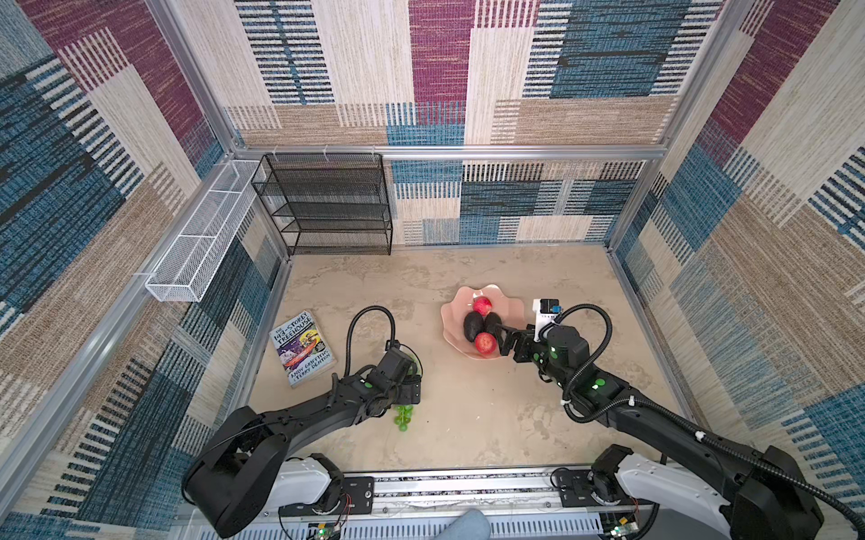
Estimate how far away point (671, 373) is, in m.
0.975
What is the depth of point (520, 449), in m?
0.813
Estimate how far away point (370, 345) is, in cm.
99.1
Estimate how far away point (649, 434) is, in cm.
52.3
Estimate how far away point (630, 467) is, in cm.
62.9
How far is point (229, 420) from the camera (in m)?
0.451
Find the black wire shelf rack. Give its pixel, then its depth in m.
(322, 204), 1.129 m
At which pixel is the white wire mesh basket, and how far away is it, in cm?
(185, 271), 71.8 cm
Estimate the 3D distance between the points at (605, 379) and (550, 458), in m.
0.310
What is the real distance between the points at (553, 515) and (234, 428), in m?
0.675
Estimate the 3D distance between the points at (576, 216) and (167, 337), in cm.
120.5
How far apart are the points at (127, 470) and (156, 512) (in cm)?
13.3
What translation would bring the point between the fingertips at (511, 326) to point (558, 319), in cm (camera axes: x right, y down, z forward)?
6.8, -3.2, -12.6
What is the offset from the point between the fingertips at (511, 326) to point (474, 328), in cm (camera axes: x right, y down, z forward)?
-7.4, 2.4, 13.5
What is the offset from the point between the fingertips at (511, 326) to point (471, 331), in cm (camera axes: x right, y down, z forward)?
-8.3, 3.3, 14.1
